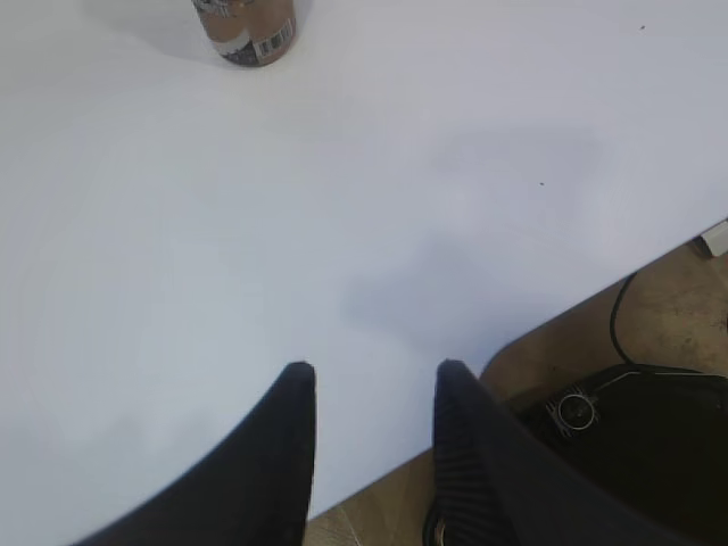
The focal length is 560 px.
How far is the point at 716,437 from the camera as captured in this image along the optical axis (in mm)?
707

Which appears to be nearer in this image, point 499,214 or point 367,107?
point 499,214

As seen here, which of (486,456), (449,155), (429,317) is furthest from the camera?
(449,155)

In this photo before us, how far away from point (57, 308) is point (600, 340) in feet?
3.373

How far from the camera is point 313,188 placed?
13.29 inches

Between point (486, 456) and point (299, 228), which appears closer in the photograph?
point (486, 456)

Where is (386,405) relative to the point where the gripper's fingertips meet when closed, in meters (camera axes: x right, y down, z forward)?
(0.009, 0.048, 0.175)

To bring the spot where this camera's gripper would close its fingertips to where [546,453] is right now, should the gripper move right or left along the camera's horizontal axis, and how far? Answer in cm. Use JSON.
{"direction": "right", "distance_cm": 2.5}

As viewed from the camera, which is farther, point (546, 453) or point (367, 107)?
point (367, 107)

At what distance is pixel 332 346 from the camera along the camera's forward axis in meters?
0.307

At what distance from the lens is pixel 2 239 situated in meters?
0.334

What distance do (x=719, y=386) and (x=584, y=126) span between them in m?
0.718

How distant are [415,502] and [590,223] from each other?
862 mm

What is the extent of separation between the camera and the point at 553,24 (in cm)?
36.9

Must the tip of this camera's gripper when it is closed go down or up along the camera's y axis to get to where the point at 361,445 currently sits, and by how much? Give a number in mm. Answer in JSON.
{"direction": "down", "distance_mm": 67}

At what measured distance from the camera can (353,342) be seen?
0.307 meters

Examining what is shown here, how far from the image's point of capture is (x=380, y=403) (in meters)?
0.296

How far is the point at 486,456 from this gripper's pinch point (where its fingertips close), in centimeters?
4.2

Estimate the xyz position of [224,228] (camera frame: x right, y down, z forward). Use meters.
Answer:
(-0.083, -0.016, 0.332)

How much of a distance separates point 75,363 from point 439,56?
0.285 metres

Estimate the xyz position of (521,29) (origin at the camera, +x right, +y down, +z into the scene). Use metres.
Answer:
(0.103, -0.147, 0.369)

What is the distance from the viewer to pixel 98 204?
1.114 ft

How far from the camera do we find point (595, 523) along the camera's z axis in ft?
0.214

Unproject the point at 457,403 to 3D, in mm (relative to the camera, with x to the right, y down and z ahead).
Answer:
(16, 26, 98)

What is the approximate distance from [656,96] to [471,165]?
12.4 cm

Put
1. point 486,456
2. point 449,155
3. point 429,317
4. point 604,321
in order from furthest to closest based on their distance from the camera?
1. point 604,321
2. point 449,155
3. point 429,317
4. point 486,456

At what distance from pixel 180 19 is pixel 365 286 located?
22.6 cm
